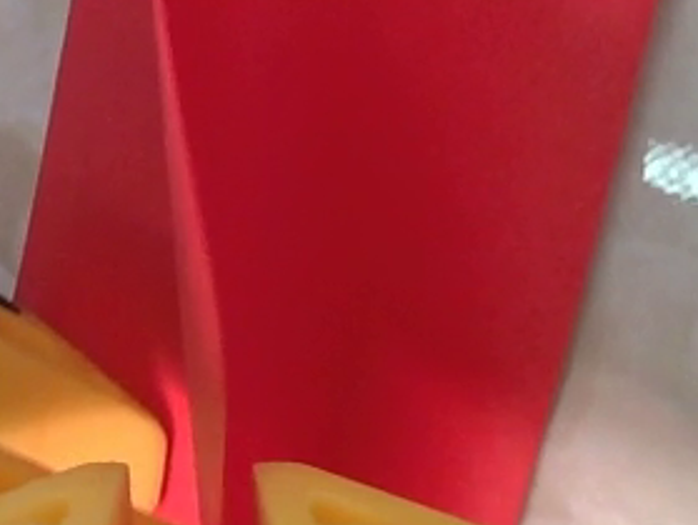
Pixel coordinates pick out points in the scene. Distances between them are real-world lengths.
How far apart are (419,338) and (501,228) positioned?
1.7 cm

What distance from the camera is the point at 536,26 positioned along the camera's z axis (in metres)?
0.113

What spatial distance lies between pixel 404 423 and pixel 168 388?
0.137 ft

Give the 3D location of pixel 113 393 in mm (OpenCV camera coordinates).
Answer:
(-36, 20, 150)

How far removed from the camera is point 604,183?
0.371ft

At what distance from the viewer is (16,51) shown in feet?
0.543

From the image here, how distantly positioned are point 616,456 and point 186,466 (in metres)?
0.064

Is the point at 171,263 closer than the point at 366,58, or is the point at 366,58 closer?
the point at 366,58

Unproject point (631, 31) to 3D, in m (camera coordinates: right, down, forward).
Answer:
(0.030, -0.025, 0.109)

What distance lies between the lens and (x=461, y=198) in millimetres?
119

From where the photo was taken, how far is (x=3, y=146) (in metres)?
0.169

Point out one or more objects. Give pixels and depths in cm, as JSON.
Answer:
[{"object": "paper", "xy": [414, 103], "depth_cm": 12.0}]

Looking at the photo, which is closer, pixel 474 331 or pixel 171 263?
pixel 474 331

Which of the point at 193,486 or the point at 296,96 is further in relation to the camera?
the point at 193,486

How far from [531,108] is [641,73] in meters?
0.012

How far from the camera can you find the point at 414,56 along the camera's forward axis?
120 millimetres

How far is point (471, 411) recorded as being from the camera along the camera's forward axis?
0.399ft

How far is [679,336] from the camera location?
112 mm
